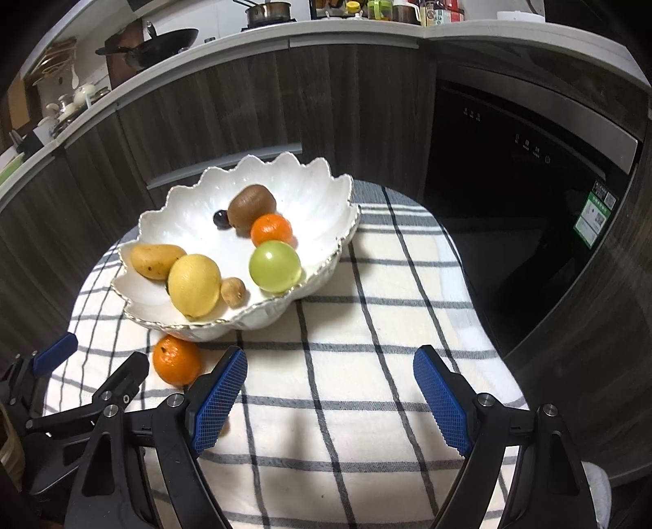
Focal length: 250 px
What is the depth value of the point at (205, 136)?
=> approximately 0.617 m
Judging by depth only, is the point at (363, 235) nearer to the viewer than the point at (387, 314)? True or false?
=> false
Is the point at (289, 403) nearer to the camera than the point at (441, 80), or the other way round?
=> the point at (289, 403)
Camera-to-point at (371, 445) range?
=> approximately 0.154 m
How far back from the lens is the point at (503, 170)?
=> approximately 0.373 m
